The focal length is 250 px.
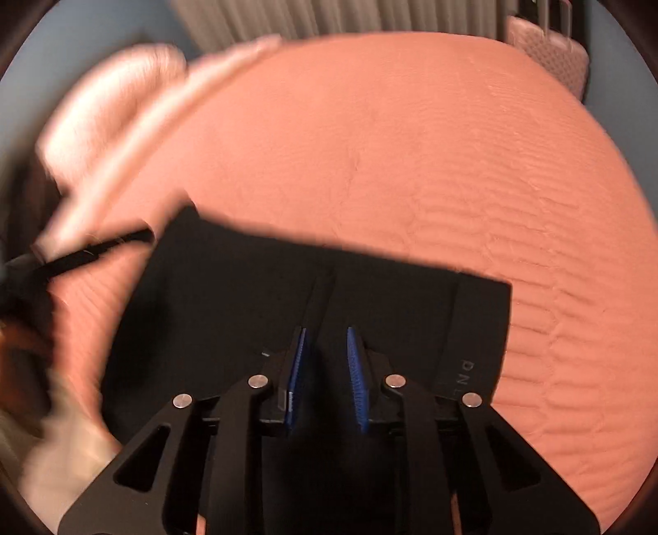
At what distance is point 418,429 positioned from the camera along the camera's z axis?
58 mm

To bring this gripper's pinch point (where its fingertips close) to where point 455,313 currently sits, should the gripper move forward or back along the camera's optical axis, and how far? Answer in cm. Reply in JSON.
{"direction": "forward", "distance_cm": 2.4}

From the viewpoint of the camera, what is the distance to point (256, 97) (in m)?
0.457

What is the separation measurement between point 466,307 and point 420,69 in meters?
0.537

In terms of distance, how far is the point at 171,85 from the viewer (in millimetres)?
765

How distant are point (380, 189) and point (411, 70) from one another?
0.407m

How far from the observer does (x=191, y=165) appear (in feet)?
1.197

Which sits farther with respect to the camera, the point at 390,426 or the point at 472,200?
the point at 472,200

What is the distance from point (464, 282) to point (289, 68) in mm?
725

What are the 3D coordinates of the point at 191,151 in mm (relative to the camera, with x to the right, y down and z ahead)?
(-257, -224, 393)

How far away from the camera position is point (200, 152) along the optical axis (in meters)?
0.382

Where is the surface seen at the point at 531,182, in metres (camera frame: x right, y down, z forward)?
(0.238, -0.102, 0.211)

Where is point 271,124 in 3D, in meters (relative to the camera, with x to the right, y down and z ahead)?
(-0.093, -0.241, 0.365)

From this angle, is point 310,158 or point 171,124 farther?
point 171,124

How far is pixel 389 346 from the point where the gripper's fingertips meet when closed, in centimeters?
4.6

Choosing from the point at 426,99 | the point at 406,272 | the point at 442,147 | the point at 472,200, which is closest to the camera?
the point at 406,272

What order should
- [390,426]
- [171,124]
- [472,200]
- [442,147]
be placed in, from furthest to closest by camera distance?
[171,124] → [442,147] → [472,200] → [390,426]

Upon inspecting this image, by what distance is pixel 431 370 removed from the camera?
0.138m

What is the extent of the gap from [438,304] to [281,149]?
0.281 m

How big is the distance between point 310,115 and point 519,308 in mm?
383

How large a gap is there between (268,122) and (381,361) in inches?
16.36

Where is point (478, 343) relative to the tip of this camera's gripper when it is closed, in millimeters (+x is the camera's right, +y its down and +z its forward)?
(97, 11, 10)

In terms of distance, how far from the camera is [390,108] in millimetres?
324

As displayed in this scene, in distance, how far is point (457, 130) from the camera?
273 millimetres

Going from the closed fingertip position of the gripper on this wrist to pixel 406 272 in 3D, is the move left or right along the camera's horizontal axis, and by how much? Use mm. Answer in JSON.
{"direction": "right", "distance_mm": 56}

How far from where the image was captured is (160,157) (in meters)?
0.438

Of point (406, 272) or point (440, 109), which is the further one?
point (440, 109)
